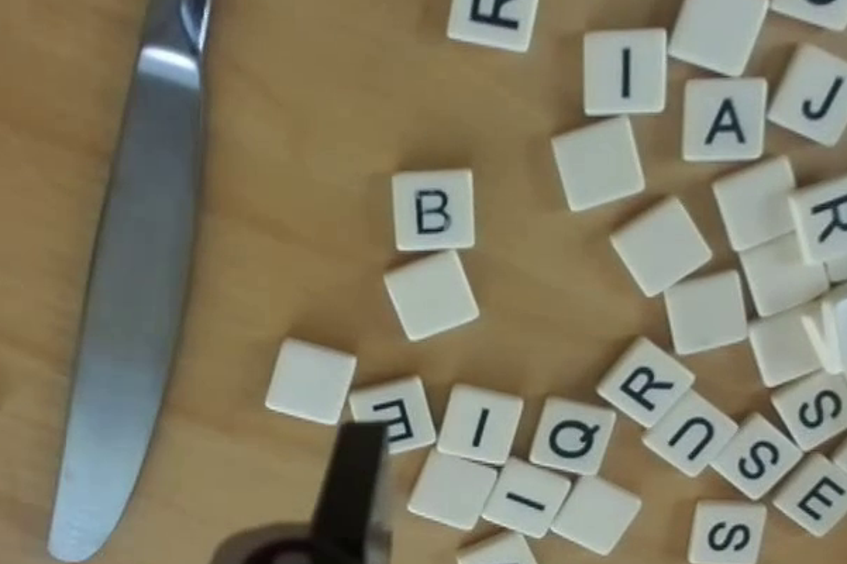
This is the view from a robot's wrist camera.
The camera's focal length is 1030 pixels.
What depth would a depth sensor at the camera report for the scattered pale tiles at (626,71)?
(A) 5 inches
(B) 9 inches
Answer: B
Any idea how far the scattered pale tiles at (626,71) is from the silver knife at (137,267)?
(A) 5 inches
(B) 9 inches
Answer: A
